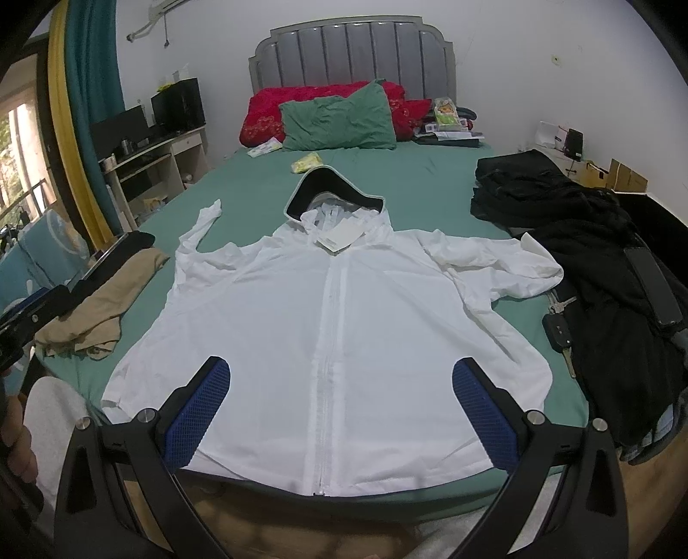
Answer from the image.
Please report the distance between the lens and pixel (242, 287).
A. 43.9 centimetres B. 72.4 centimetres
A. 43.9 centimetres
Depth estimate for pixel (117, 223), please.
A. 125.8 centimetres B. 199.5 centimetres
A. 125.8 centimetres
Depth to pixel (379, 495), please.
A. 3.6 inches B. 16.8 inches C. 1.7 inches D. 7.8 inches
D. 7.8 inches
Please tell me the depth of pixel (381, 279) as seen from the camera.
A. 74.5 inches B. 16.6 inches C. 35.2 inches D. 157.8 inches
B. 16.6 inches
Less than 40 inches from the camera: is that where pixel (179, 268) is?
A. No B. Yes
B. Yes
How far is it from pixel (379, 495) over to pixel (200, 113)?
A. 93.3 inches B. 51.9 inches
A. 93.3 inches
